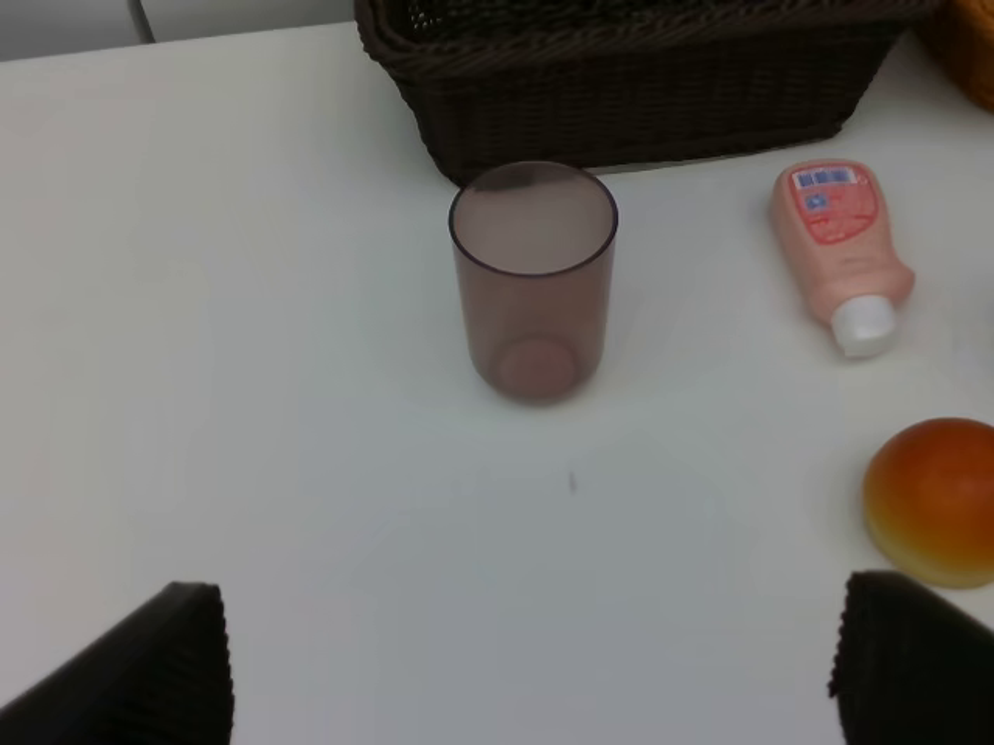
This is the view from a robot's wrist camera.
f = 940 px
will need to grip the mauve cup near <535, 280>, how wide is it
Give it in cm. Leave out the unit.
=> 6.2
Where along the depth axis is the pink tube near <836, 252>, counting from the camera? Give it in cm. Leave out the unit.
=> 44.3
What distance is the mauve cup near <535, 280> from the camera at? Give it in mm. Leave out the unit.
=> 357
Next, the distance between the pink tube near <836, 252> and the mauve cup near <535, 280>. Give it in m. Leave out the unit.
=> 0.169
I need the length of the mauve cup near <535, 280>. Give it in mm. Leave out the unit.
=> 106
